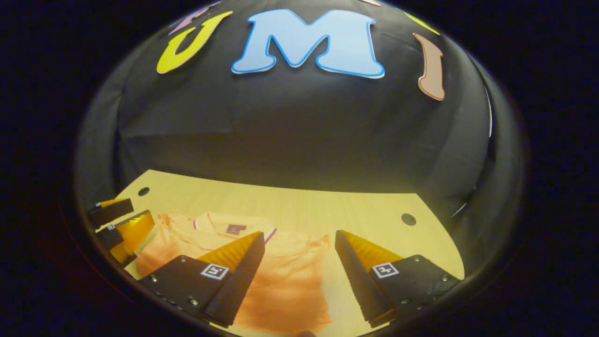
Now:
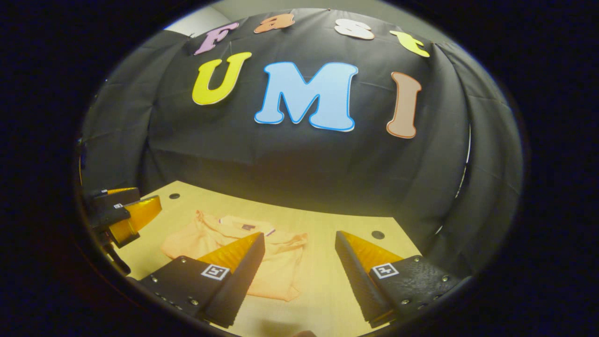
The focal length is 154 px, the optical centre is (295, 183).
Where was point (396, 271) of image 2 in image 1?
on the gripper
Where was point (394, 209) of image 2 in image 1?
[419, 184]
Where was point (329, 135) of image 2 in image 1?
[348, 81]
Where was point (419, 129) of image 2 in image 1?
[446, 93]
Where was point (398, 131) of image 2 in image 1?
[428, 89]
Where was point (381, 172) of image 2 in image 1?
[411, 138]
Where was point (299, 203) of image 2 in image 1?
[305, 182]
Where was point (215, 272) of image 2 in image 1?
on the gripper
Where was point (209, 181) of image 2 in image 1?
[181, 164]
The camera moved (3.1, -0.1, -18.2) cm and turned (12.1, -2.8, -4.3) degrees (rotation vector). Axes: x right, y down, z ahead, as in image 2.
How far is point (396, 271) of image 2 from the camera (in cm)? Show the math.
Same point in image 1: it moves with the camera, so can't triangulate
Depth ~ 5.8 cm
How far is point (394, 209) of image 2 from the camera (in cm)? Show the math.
Same point in image 1: (419, 184)
Lens distortion: too large to triangulate
Depth ~ 58.1 cm
